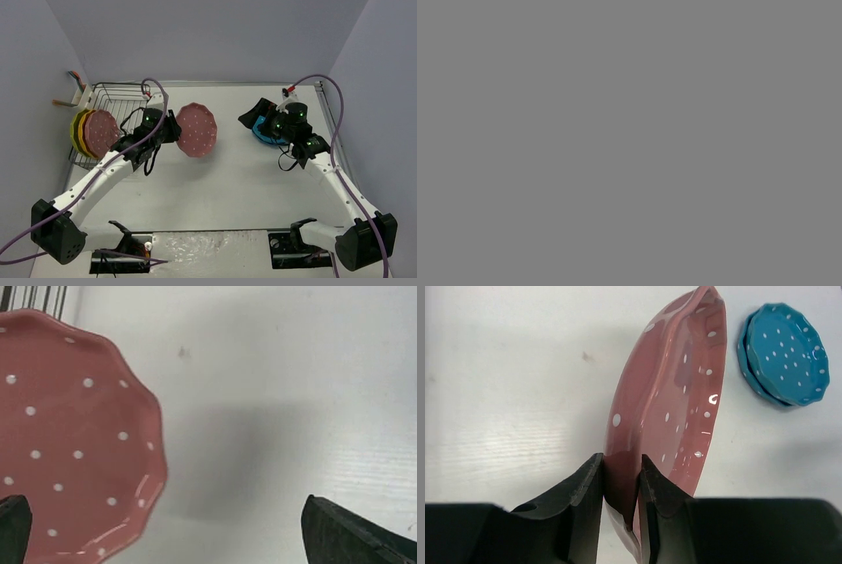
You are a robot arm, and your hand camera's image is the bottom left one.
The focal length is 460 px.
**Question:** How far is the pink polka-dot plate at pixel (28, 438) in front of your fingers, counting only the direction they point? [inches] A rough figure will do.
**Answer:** 5

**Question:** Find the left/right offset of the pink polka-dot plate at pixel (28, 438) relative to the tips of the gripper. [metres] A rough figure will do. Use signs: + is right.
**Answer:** -0.09

